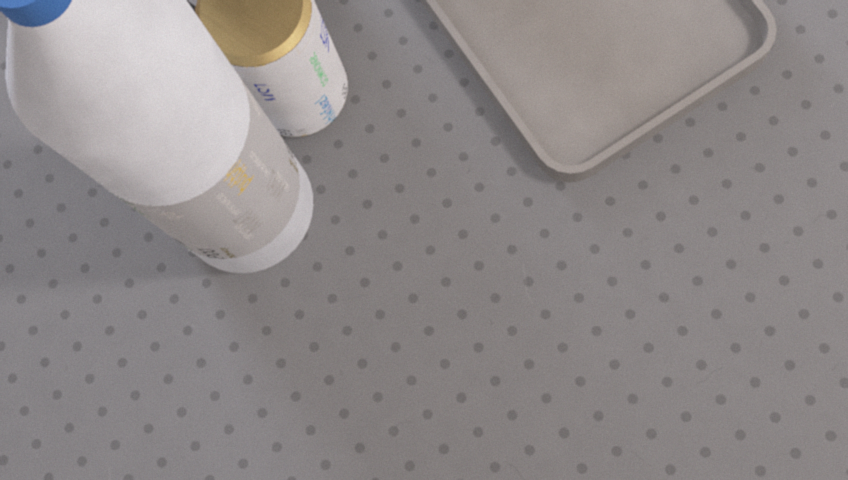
[request] How far away does the can at column 281, row 59 sit from the point where this was shot (centimeters)?
[reply] 57.9 cm
[request] I'd like the distance from the camera to the point at column 366, row 161. Use centimeters.
[reply] 68.2 cm
[request] distance from camera to the point at column 285, row 241 (centimeters)?
[reply] 65.0 cm
[request] From where this photo was taken, how far away is the point at column 242, row 457 (centimeters)?
[reply] 64.4 cm
[request] Find the distance between the point at column 352, row 357 and the camera. Use centimeters.
[reply] 65.2 cm
[request] what's the real distance the can at column 281, row 59 to the point at column 285, row 241
Use centimeters.
[reply] 12.3 cm
[request] Find the depth of the point at column 329, row 108. Use centimeters.
[reply] 66.9 cm
